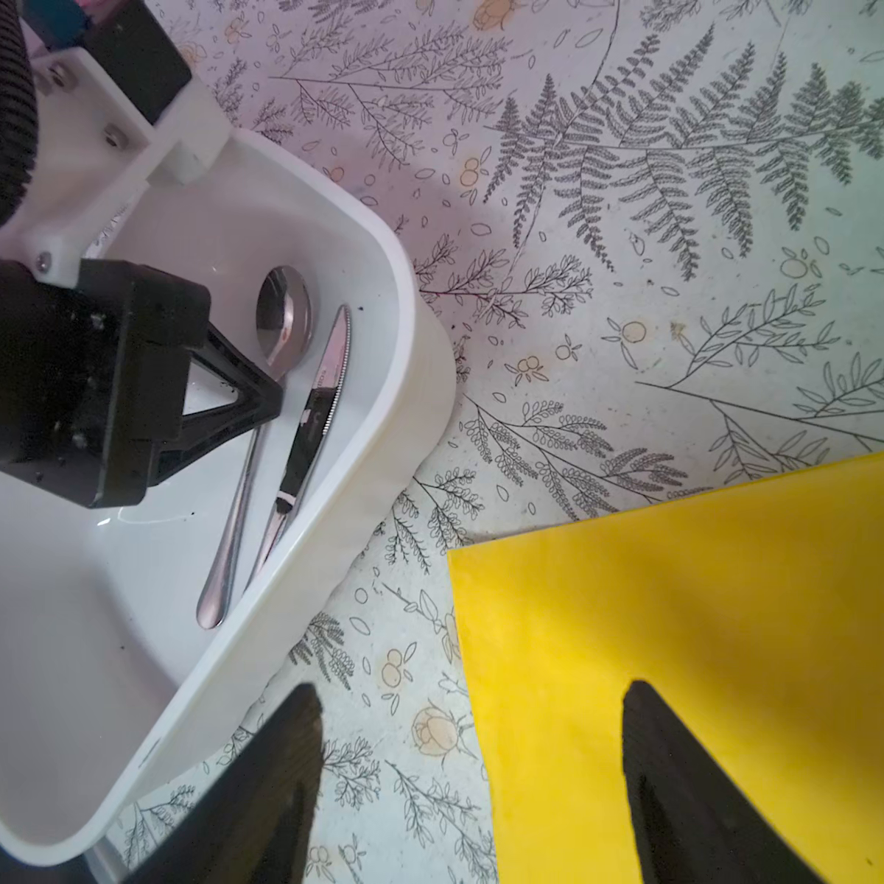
Centering the claw on the spoon @ [285, 302] means moving it 3 inches left and 1 inch up.
The distance from the fingertips to the white tray @ [93, 692] is 9 inches.
In the pointing direction, the distance still to close between the jaws and the spoon @ [285, 302] is 7 inches.
The forward offset of the yellow napkin @ [855, 615] from the gripper's fingertips along the gripper's axis is 2 inches.
